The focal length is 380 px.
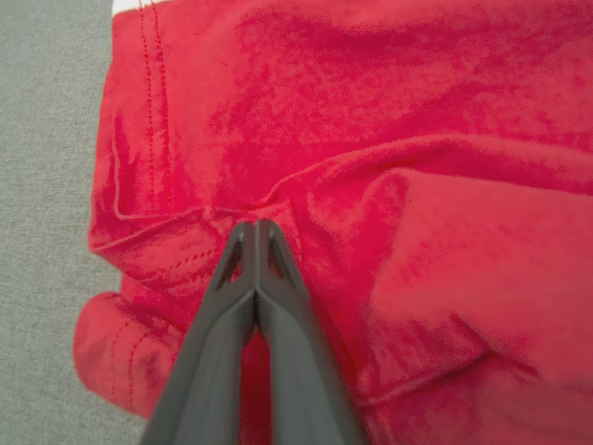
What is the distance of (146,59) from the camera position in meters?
0.122

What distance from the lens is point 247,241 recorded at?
9.1 cm

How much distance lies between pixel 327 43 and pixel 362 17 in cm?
1.1

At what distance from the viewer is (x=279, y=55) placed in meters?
0.106

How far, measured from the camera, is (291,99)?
10.7 centimetres

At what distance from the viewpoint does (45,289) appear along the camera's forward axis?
16.5 cm

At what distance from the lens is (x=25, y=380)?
15.5cm

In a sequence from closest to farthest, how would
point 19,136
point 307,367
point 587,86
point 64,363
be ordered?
point 307,367, point 587,86, point 64,363, point 19,136

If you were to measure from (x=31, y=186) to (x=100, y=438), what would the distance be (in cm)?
13.5

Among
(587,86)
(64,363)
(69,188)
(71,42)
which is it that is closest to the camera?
(587,86)

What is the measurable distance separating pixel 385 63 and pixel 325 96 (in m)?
0.018

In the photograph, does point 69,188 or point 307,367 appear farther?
point 69,188

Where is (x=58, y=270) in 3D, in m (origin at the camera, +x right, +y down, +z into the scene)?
(-0.112, 0.023, 0.166)

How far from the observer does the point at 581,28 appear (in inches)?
3.71

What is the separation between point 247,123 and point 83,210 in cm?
11.3

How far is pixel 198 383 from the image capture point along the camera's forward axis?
0.197ft

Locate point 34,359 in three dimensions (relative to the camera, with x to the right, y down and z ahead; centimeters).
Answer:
(-11.7, 6.2, 15.6)

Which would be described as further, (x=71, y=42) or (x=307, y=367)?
(x=71, y=42)

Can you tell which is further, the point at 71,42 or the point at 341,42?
the point at 71,42

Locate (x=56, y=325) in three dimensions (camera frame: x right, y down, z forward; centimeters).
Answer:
(-10.7, 4.7, 15.7)

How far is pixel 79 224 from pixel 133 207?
82 mm

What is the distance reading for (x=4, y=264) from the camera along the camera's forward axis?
0.177 meters
